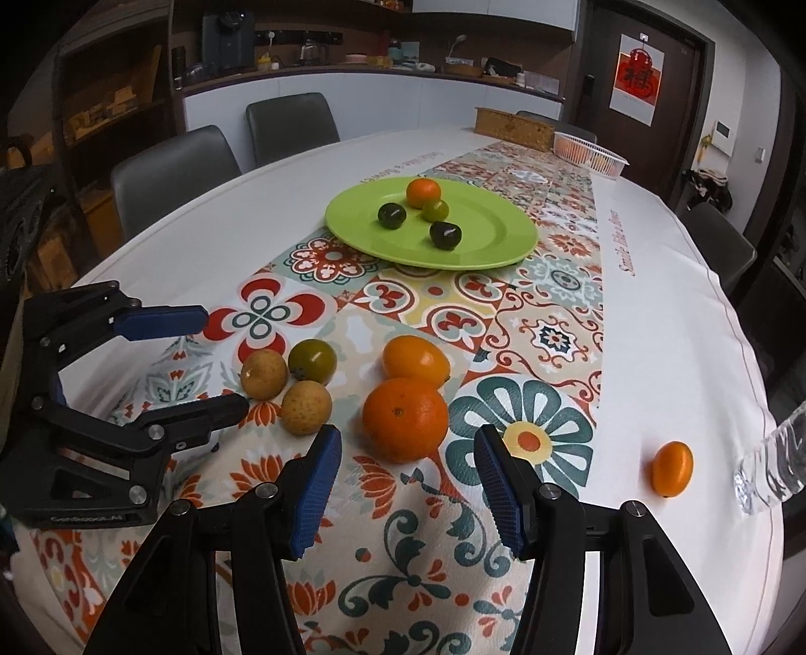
Question: If the tangerine at pixel (421, 189) is ranked as less distant from the camera than the small orange at pixel (404, 417), is that ranking wrong or correct? Answer in JSON.
Answer: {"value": "wrong"}

Question: Printing this photo line by line beginning at the top, would the tangerine at pixel (421, 189) start printing earlier than the small orange at pixel (404, 417)? Answer in JSON.
Answer: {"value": "yes"}

Question: Trimming the image upward from its lower edge, which of the small orange at pixel (404, 417) or the small dark fruit at pixel (446, 235) is the last to be trimmed off? Answer in JSON.
Answer: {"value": "the small dark fruit"}

